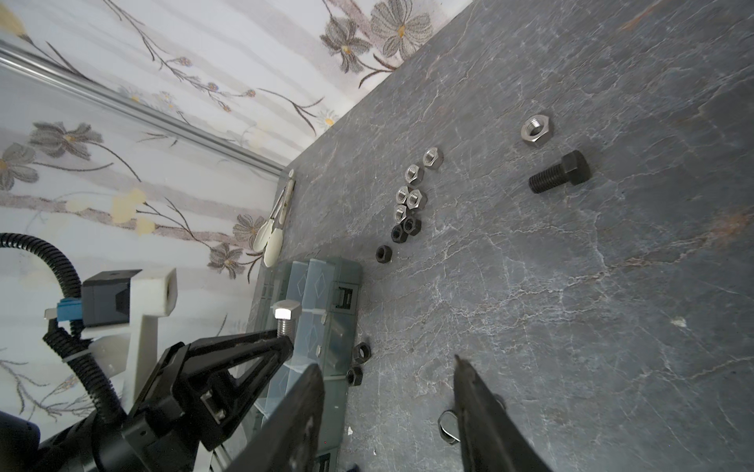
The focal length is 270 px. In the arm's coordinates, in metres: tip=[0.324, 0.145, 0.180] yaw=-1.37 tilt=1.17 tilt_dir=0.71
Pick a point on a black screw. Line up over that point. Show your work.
Black screw: at (571, 171)
Where the gripper would land: (558, 372)
Gap right in the image ≈ 0.052 m
Gap up in the image ≈ 0.127 m
Image right, in the arm's axes = (cos(yaw), sin(yaw)) = (cos(-1.37), sin(-1.37)) = (0.199, -0.980)
Image up, in the arm's axes = (-sin(yaw), cos(yaw)) = (0.980, 0.199)
Move = gap right × image right + gap up × image up = 0.052 × (0.199, -0.980) + 0.127 × (0.980, 0.199) = (0.135, -0.026) m
New position = tip + move = (0.324, 0.145) + (0.135, -0.026) = (0.459, 0.119) m
Distance to move = √(0.135² + (-0.026)²) = 0.137 m
Lined up already (within 0.02 m)? 0.137 ≥ 0.02, so no
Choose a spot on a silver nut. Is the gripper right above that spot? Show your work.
Silver nut: at (538, 128)
Where the gripper would land: (558, 372)
Gap right in the image ≈ 0.037 m (measured in the arm's xy plane; from this camera angle, the point appears left of the landing spot)
Gap up in the image ≈ 0.191 m
Image right, in the arm's axes = (cos(yaw), sin(yaw)) = (cos(-1.37), sin(-1.37)) = (0.199, -0.980)
Image up, in the arm's axes = (-sin(yaw), cos(yaw)) = (0.980, 0.199)
Move = gap right × image right + gap up × image up = 0.037 × (0.199, -0.980) + 0.191 × (0.980, 0.199) = (0.195, 0.002) m
New position = tip + move = (0.324, 0.145) + (0.195, 0.002) = (0.519, 0.147) m
Distance to move = √(0.195² + 0.002²) = 0.195 m
Lined up (within 0.02 m)? 0.195 ≥ 0.02, so no
